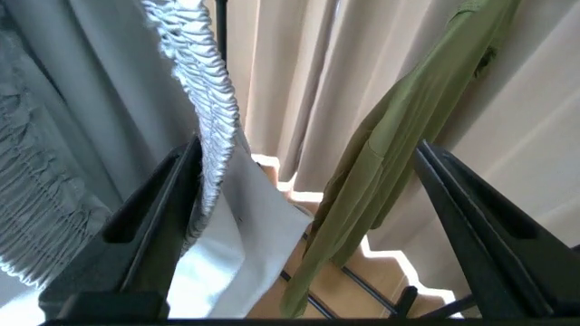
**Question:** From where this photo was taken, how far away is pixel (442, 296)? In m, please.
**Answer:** Estimated at 0.910 metres.

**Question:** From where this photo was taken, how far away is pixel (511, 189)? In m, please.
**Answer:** Estimated at 0.647 metres.

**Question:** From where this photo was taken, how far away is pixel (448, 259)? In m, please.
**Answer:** Estimated at 0.838 metres.

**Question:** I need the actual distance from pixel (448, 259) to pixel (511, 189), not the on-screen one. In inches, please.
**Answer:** Close to 11.5 inches.

